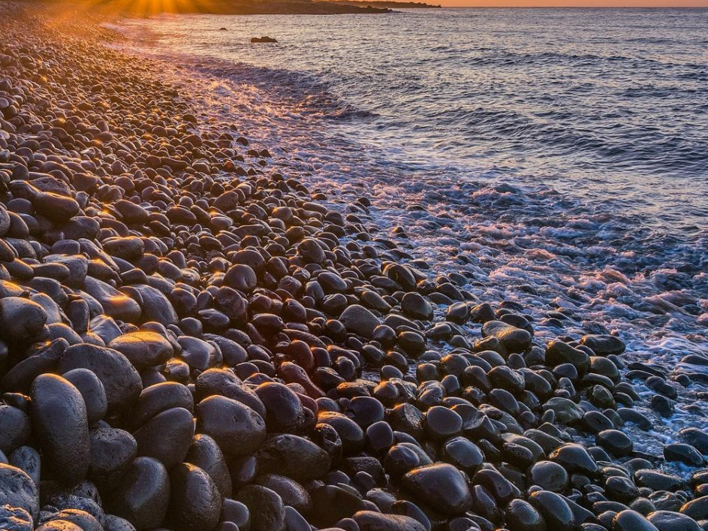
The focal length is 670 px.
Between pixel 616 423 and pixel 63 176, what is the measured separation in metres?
6.01

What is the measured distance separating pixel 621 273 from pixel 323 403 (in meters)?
5.44

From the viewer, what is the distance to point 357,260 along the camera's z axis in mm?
7893

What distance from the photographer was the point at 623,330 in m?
7.34

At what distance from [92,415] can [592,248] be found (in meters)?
7.80

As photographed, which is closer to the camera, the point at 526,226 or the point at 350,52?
the point at 526,226

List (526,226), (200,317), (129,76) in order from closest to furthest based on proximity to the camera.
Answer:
(200,317) < (526,226) < (129,76)

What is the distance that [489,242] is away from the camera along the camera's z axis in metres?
9.58

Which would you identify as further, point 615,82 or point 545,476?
point 615,82

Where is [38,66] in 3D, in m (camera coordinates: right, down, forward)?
(-7.95, -5.02, 15.66)

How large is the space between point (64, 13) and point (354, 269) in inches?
2014

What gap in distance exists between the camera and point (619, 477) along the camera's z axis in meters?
4.72

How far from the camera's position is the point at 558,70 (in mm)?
30722

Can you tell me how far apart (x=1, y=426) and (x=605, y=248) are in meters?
8.37

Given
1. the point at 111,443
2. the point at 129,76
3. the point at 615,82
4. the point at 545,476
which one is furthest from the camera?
the point at 615,82

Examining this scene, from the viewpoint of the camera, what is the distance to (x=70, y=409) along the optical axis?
3036mm

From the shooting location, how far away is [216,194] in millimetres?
9467

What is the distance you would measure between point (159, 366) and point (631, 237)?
7.86 m

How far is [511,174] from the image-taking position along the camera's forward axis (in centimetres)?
1348

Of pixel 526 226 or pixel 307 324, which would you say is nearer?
pixel 307 324

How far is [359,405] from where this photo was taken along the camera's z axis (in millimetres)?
4689

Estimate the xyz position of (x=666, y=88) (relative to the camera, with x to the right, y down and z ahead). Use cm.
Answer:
(1079, -632, 2549)

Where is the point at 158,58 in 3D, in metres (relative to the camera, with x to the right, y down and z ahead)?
(-9.33, -9.86, 30.37)
